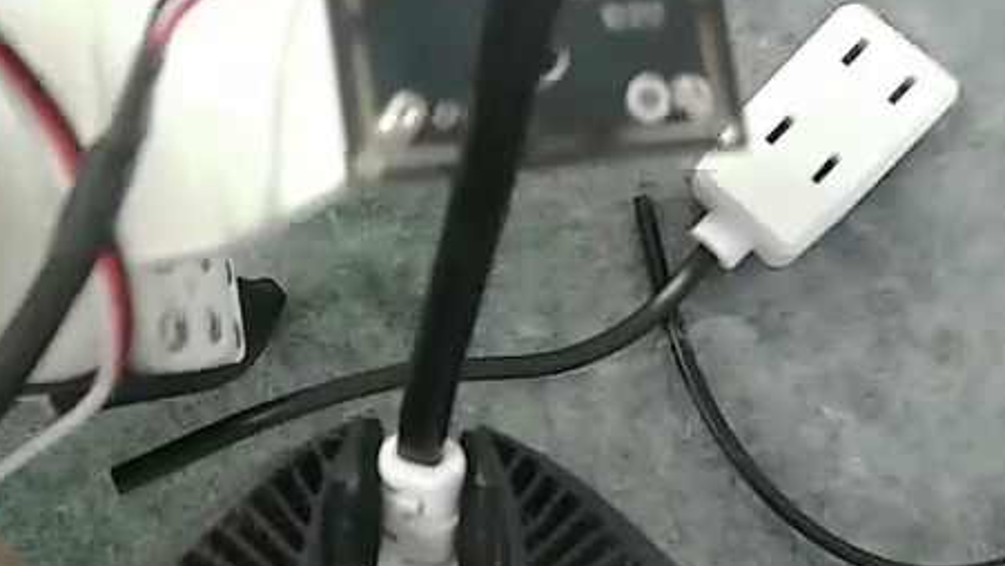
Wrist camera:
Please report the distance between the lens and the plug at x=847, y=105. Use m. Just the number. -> 0.201
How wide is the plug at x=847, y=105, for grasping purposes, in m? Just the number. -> 0.029
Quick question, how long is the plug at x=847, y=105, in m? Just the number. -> 0.057
